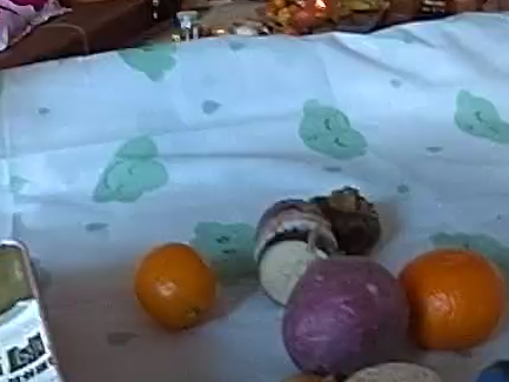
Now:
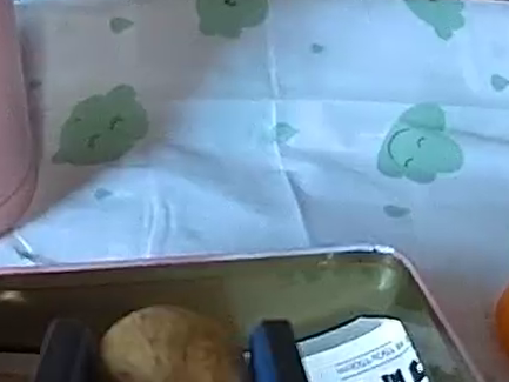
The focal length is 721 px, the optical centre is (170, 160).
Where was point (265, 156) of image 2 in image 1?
[0, 205]
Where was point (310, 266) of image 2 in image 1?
out of view
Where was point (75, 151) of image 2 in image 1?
out of view
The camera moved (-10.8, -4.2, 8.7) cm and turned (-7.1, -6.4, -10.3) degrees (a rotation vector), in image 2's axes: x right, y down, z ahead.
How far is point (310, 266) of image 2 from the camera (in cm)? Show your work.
Match in image 1: out of view, so can't triangulate
Depth ≈ 23.4 cm
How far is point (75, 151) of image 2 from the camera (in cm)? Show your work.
Match in image 1: out of view, so can't triangulate
Depth ≈ 38.1 cm
